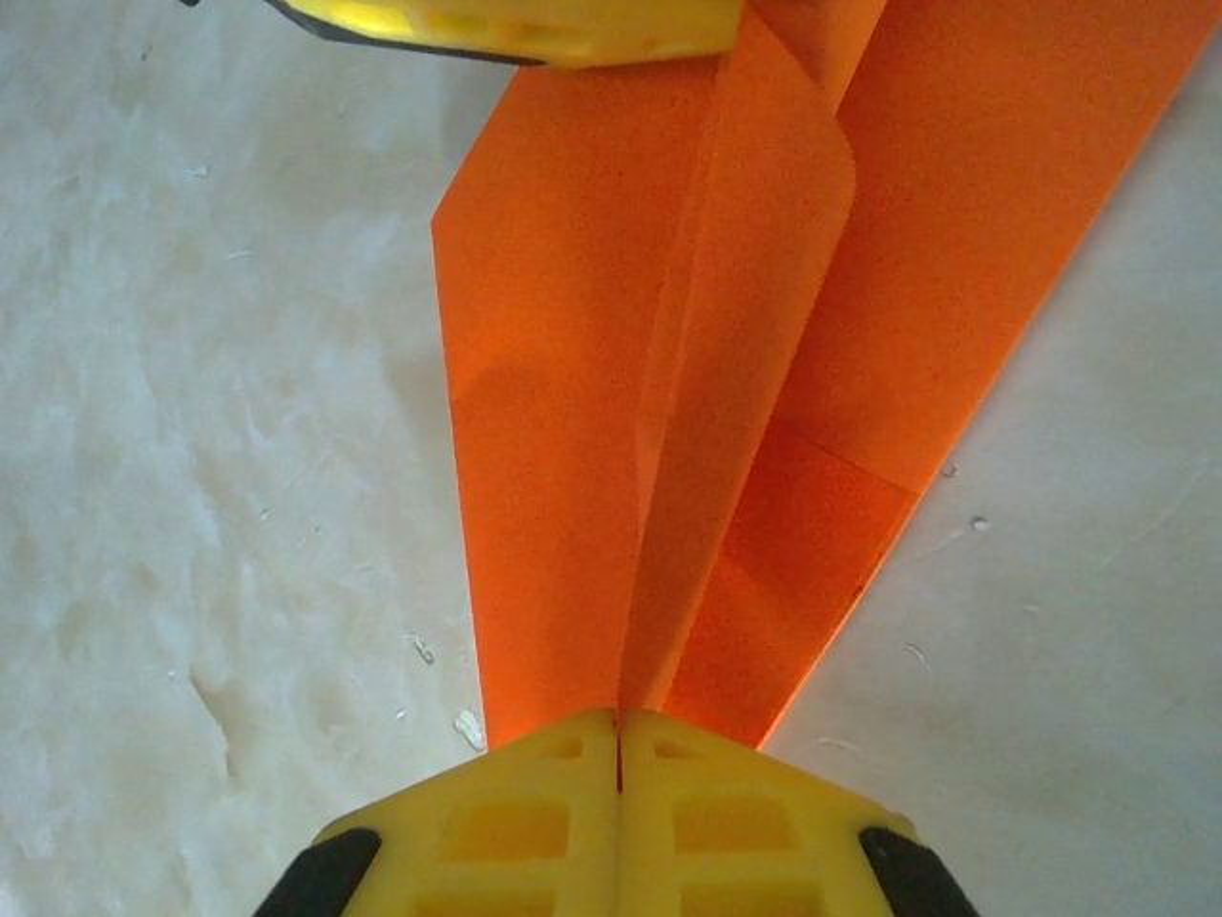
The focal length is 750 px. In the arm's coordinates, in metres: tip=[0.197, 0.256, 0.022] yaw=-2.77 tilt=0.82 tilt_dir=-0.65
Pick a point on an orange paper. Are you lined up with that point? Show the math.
Orange paper: at (739, 291)
Going straight down, the gripper lands at: (664, 737)
Offset right in the picture: about 0.019 m
Offset up in the picture: about 0.056 m
Picture right, in the arm's axes = (cos(yaw), sin(yaw)) = (cos(-2.77), sin(-2.77)) = (-0.932, -0.363)
Picture up, in the arm's axes = (-sin(yaw), cos(yaw)) = (0.363, -0.932)
Move = offset right * picture right + offset up * picture up = 0.019 * (-0.932, -0.363) + 0.056 * (0.363, -0.932) = (0.003, -0.059) m
Goal = tip + move = (0.197, 0.256) + (0.003, -0.059) = (0.200, 0.197) m
Length of the move = sqrt(0.003^2 + (-0.059)^2) = 0.059 m
Lined up (within 0.02 m)? 0.059 >= 0.02, so no
